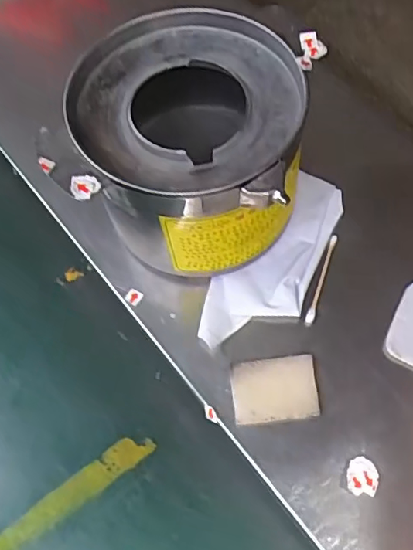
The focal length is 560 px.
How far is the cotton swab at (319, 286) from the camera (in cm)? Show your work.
Opposite edges: (334, 234), (307, 326)
True size ≈ 6.8 cm
Size in the image = √((334 - 307)² + (326 - 234)²) = 96 px
Distance from the camera = focal length × true size / size in the image = 560 × 6.8 / 96 = 39.7 cm
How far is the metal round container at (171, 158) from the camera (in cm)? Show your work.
Opposite edges: (186, 8), (186, 276)
True size ≈ 18.1 cm
Size in the image = 276 - 8 = 268 px
Distance from the camera = focal length × true size / size in the image = 560 × 18.1 / 268 = 37.8 cm
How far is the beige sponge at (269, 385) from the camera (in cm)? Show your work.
Opposite edges: (231, 395), (316, 385)
True size ≈ 5.5 cm
Size in the image = √((316 - 231)² + (395 - 385)²) = 86 px
Distance from the camera = focal length × true size / size in the image = 560 × 5.5 / 86 = 35.8 cm
